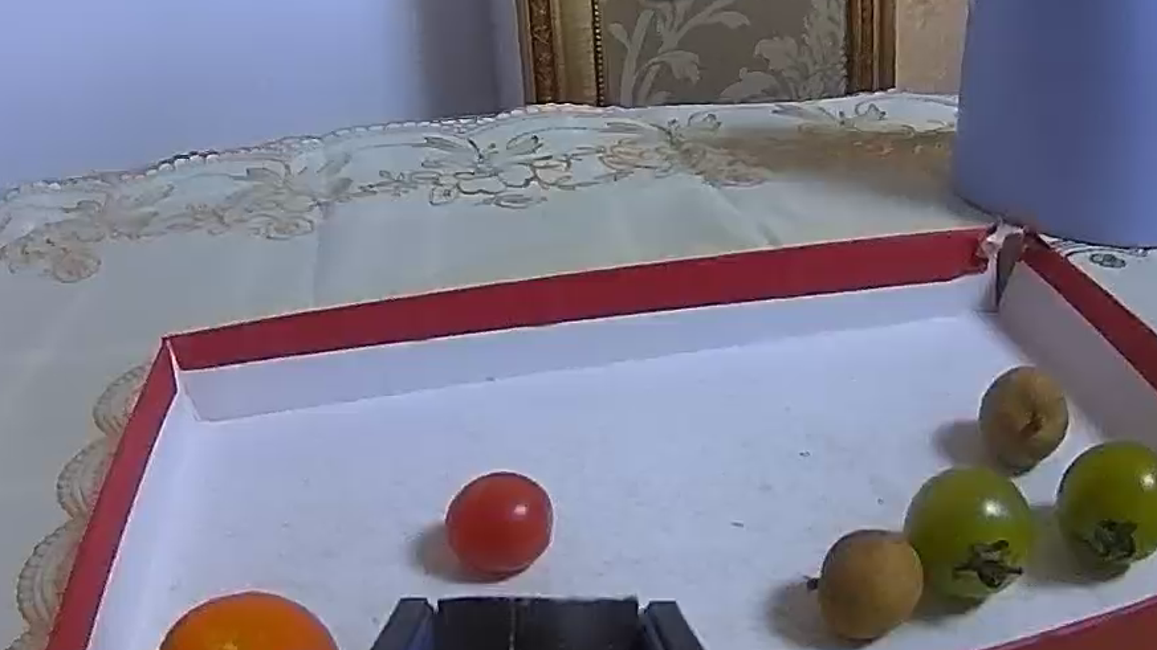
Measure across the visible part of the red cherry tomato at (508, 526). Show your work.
Real size ≈ 2.8 cm
Endpoints: (444, 526), (553, 526)
Size in the image = 553 - 444 = 109 px
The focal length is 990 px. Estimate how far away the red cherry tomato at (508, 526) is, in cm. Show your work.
Depth = focal length · real size / size in the image = 990 · 2.8 / 109 = 25.4 cm
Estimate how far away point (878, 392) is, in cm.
31.7
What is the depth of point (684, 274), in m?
0.337
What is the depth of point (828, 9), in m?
0.930
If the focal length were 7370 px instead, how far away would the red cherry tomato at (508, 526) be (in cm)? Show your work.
Depth = focal length · real size / size in the image = 7370 · 2.8 / 109 = 189.3 cm
